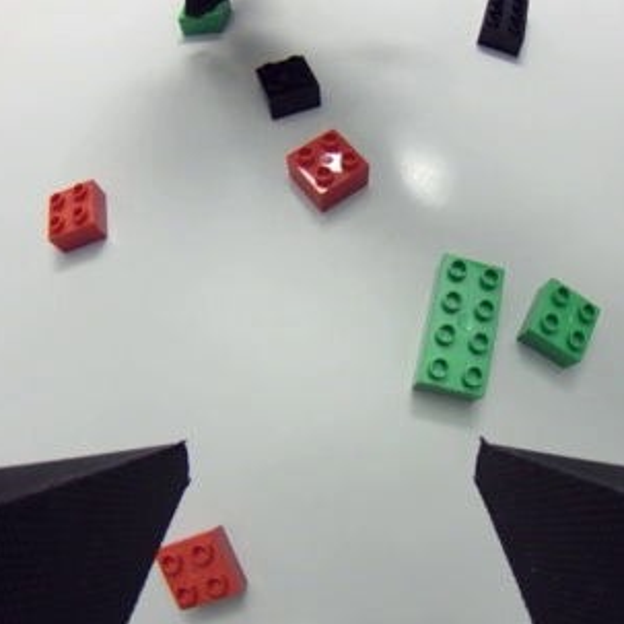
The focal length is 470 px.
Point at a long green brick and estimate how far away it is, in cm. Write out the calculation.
Position in the image: (454, 369)
Edges: (426, 320), (495, 334)
Size in pixels = √((495 − 426)² + (334 − 320)²) = 70 px
True size ≈ 3.2 cm
Distance = focal length × true size ÷ size in pixels = 470 × 3.2 ÷ 70 = 21.5 cm
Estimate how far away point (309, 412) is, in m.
0.218
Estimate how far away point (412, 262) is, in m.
0.235
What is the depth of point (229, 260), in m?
0.238
